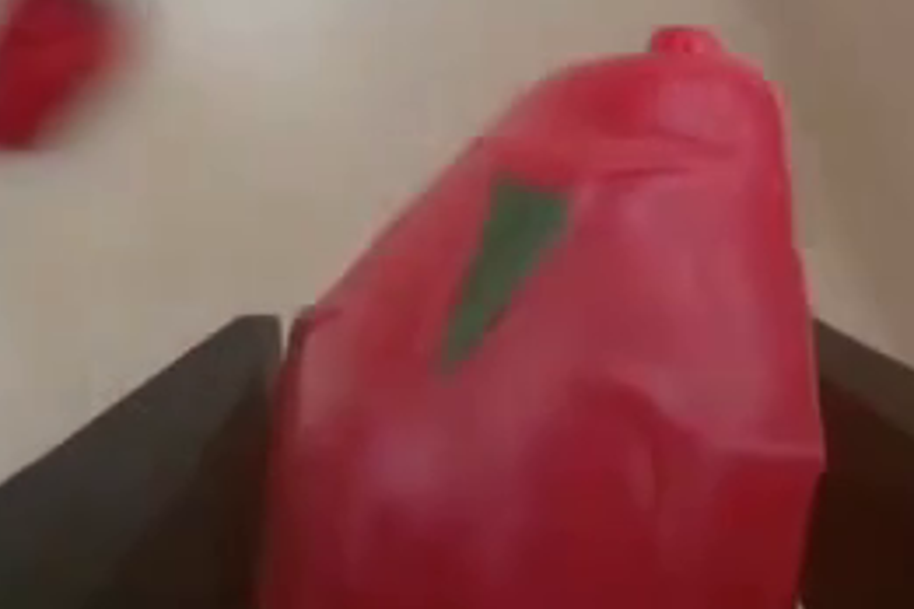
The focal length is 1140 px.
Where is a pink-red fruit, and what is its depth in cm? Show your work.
Position in the image: (541, 449)
Opposite edges: (278, 404), (817, 404)
Apparent size = 817 - 278 = 539 px
Actual size ~ 4.3 cm
Distance from the camera = focal length * actual size / apparent size = 1140 * 4.3 / 539 = 9.1 cm
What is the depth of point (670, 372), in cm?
8.5
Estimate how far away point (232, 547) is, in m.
0.086
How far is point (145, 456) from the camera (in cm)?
7.4
